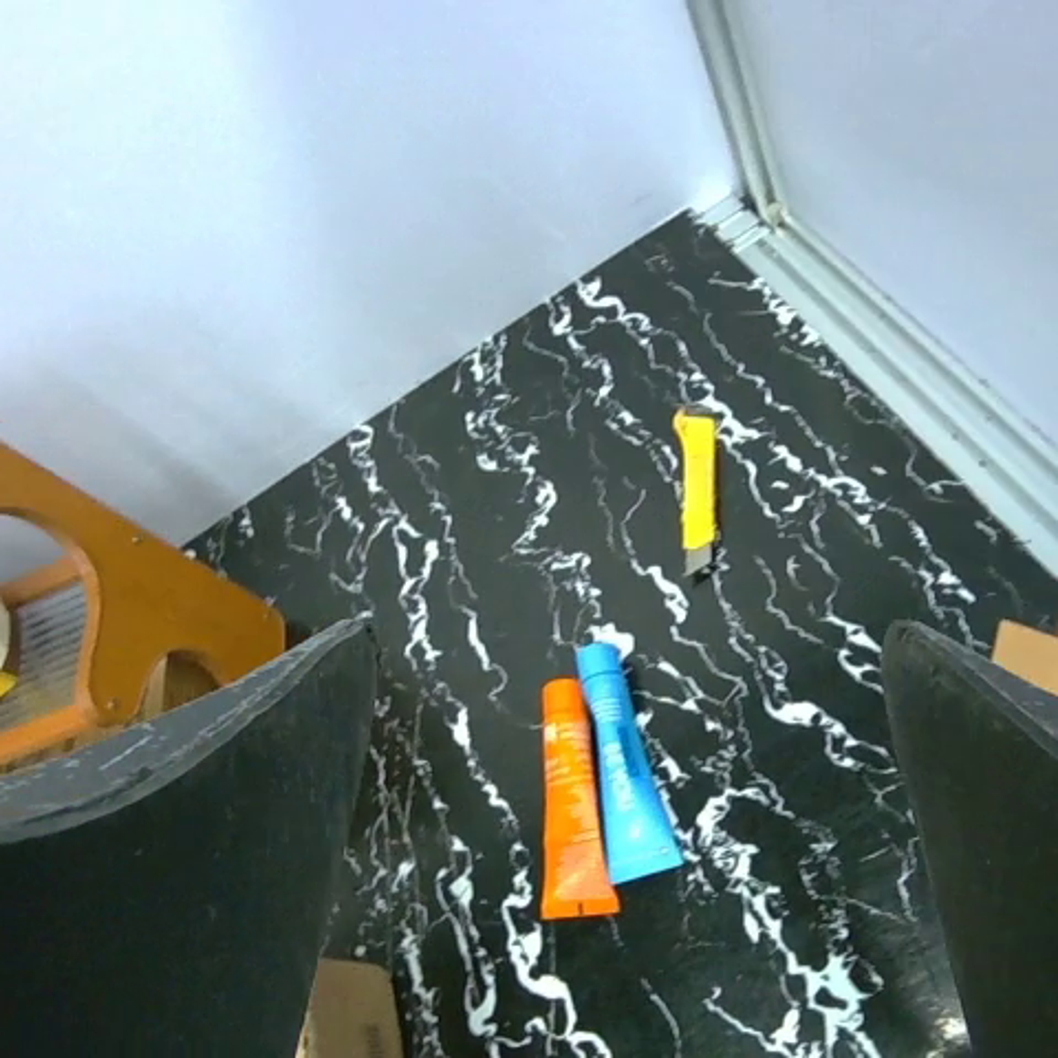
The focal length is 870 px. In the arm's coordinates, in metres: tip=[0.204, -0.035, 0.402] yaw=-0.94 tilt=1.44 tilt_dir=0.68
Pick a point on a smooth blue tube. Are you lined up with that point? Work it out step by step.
Smooth blue tube: at (642, 847)
Where the gripper would land, going straight down: (903, 937)
Gap right in the picture ≈ -0.143 m
Gap up in the picture ≈ 0.055 m
Picture right, in the arm's axes = (cos(yaw), sin(yaw)) = (cos(-0.94), sin(-0.94)) = (0.590, -0.808)
Picture up, in the arm's axes = (-sin(yaw), cos(yaw)) = (0.808, 0.590)
Move = gap right × picture right + gap up × picture up = -0.143 × (0.590, -0.808) + 0.055 × (0.808, 0.590) = (-0.040, 0.148) m
New position = tip + move = (0.204, -0.035) + (-0.040, 0.148) = (0.164, 0.113) m
Distance to move = √((-0.040)² + 0.148²) = 0.153 m
Lined up (within 0.02 m)? 0.153 ≥ 0.02, so no
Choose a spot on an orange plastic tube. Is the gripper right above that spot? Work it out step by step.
Orange plastic tube: at (578, 891)
Where the gripper would land, going straight down: (903, 937)
Gap right in the picture ≈ -0.182 m
Gap up in the picture ≈ 0.031 m
Picture right, in the arm's axes = (cos(yaw), sin(yaw)) = (cos(-0.94), sin(-0.94)) = (0.590, -0.808)
Picture up, in the arm's axes = (-sin(yaw), cos(yaw)) = (0.808, 0.590)
Move = gap right × picture right + gap up × picture up = -0.182 × (0.590, -0.808) + 0.031 × (0.808, 0.590) = (-0.082, 0.165) m
New position = tip + move = (0.204, -0.035) + (-0.082, 0.165) = (0.122, 0.130) m
Distance to move = √((-0.082)² + 0.165²) = 0.184 m
Lined up (within 0.02 m)? 0.184 ≥ 0.02, so no
